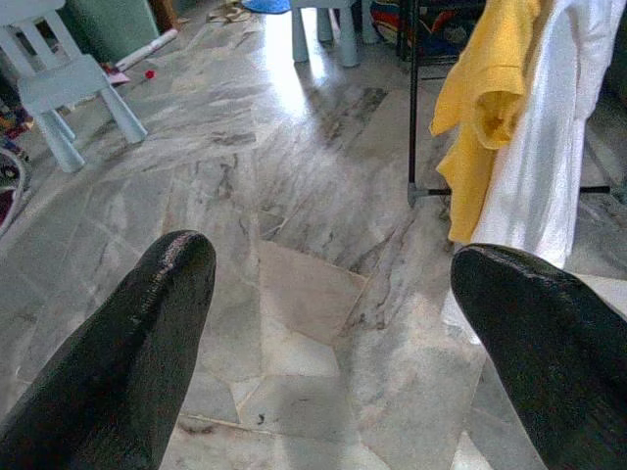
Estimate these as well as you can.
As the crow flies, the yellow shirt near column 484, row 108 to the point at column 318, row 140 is 953 millimeters.
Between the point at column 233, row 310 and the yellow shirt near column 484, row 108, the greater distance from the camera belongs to the point at column 233, row 310.
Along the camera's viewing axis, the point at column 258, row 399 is 832 millimeters out.
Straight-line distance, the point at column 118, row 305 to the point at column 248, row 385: 853 millimeters.
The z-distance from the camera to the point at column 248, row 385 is 854 millimeters.
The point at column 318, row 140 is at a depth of 1369 millimeters.
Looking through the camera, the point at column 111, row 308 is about 66 millimeters away.
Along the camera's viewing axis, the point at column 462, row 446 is 729 millimeters out.
